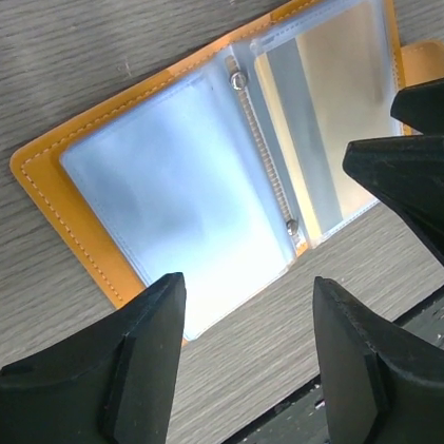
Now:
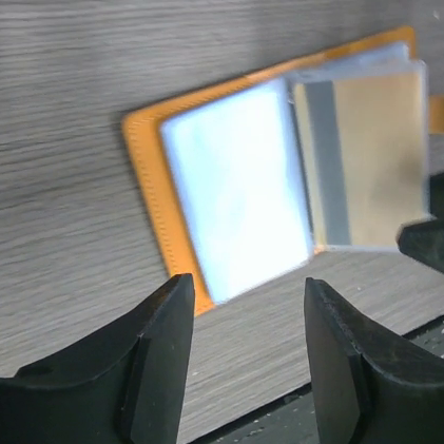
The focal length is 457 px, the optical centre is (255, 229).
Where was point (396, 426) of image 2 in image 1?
on the gripper
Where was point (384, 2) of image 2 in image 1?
out of view
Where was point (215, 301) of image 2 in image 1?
hidden
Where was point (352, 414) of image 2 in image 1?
on the gripper
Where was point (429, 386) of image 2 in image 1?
on the gripper
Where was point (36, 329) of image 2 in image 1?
out of view
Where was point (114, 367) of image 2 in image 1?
on the gripper
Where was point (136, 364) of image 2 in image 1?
on the gripper
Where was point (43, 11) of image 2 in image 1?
out of view
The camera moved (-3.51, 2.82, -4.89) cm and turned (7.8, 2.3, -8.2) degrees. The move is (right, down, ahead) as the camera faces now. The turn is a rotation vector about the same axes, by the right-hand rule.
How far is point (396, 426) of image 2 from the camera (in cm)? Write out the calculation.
Same point in image 1: it moves with the camera, so can't triangulate
Estimated depth ≈ 5.4 cm
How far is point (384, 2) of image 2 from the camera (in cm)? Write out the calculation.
Same point in image 1: out of view, so can't triangulate
Estimated depth ≈ 22.3 cm
